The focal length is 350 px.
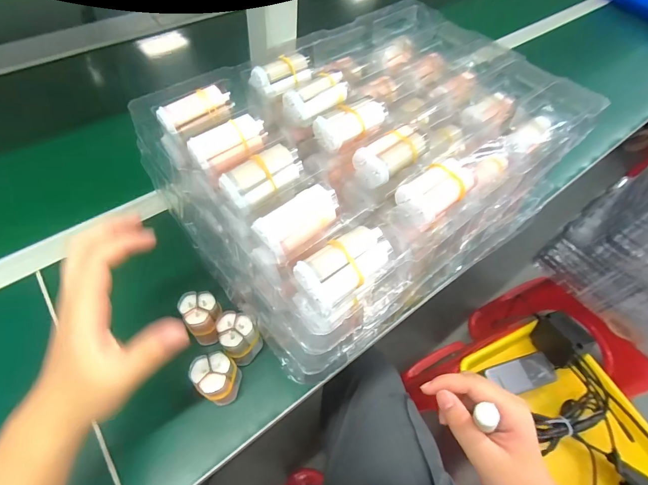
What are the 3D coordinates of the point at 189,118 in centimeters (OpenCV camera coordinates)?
(-12.4, -11.5, 31.3)

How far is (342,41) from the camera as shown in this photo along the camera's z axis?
41.9 cm

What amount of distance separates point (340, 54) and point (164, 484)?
492mm

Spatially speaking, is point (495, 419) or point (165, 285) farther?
point (165, 285)

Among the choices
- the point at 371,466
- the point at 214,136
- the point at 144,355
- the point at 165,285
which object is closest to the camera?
the point at 144,355

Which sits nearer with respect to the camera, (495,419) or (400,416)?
(495,419)

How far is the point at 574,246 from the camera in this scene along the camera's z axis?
2.291 feet

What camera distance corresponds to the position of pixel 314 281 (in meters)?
0.227

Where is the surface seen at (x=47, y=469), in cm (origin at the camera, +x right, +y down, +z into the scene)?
(-18.0, 14.7, 22.3)

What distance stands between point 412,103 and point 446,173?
14.3 cm

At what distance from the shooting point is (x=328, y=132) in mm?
311

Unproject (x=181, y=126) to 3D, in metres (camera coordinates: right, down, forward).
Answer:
(-0.130, -0.107, 0.311)

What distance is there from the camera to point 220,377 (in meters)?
0.301

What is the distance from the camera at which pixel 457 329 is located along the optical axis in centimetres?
120.8

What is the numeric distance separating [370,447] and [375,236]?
43.7 cm

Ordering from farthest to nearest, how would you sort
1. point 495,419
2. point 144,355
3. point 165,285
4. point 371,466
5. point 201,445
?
point 371,466 → point 165,285 → point 201,445 → point 495,419 → point 144,355

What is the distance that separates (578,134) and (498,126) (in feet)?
0.310

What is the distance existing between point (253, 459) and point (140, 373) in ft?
2.873

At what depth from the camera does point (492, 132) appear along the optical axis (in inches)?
14.23

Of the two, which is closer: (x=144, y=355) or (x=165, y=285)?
(x=144, y=355)

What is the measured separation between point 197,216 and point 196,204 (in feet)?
0.037

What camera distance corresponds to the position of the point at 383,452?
0.532 metres

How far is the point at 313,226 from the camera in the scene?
266 millimetres
